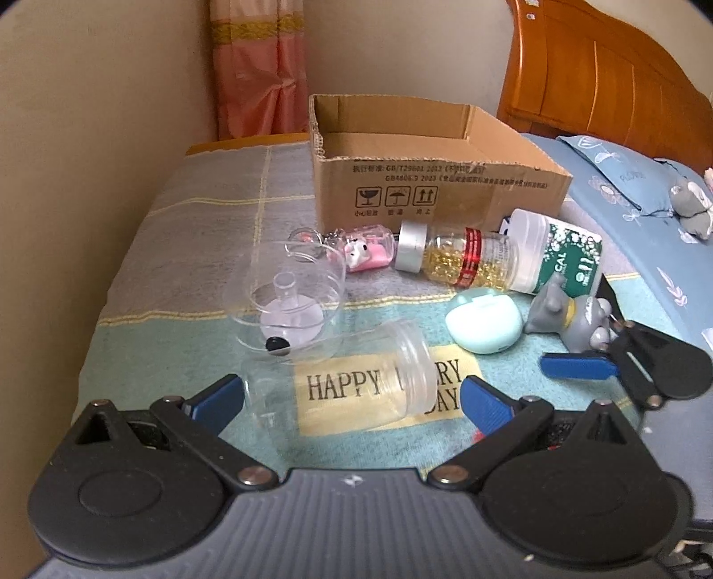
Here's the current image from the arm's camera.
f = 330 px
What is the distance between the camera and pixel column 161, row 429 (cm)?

roughly 7.7 cm

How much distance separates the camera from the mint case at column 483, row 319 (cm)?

roughly 20.5 cm

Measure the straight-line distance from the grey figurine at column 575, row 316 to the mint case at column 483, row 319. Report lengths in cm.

roughly 7.2 cm

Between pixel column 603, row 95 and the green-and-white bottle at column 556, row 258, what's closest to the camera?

the green-and-white bottle at column 556, row 258

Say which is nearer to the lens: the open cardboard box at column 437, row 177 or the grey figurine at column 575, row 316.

the grey figurine

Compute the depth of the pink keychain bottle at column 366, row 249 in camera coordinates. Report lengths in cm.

roughly 24.4 cm

